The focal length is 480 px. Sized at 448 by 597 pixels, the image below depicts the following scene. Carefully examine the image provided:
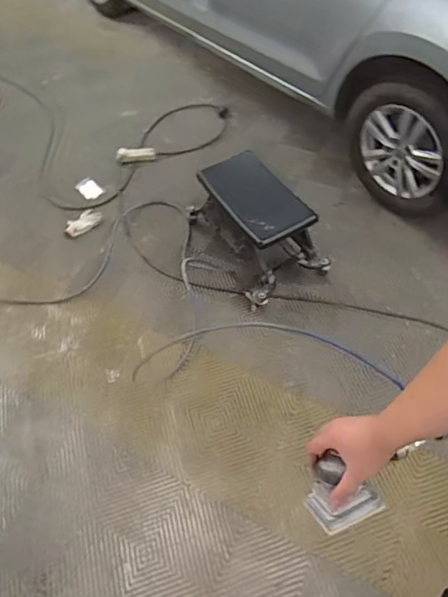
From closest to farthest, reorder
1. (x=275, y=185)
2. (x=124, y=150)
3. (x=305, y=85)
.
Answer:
(x=275, y=185) < (x=305, y=85) < (x=124, y=150)

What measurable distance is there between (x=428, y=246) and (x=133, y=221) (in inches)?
48.64

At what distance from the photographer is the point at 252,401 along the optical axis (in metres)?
1.603

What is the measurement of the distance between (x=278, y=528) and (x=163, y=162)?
169.6 centimetres

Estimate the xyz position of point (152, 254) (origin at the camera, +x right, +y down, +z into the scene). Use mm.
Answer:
(-308, -194, 2050)

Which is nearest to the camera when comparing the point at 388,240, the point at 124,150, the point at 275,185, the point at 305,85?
the point at 275,185

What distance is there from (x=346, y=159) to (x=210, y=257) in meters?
0.813

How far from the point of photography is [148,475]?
1.493 m

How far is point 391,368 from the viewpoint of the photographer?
5.559 feet

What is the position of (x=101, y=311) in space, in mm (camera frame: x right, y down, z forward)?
(-465, 47, 1839)

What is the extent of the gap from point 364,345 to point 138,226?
1076 millimetres

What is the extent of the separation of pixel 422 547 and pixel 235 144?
1.786 m

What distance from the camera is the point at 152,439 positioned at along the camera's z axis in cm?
155.8

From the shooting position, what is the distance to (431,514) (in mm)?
1346

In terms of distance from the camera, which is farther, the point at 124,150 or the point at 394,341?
the point at 124,150

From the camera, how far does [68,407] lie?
1.627 meters

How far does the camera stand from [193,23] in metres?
2.499

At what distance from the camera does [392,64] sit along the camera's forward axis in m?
1.586

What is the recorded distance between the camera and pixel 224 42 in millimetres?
2434

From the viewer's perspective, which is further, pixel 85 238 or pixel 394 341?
pixel 85 238

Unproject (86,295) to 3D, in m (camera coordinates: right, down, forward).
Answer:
(-0.549, -0.016, 1.933)

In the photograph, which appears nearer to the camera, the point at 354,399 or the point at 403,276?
the point at 354,399

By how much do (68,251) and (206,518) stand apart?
4.081 feet
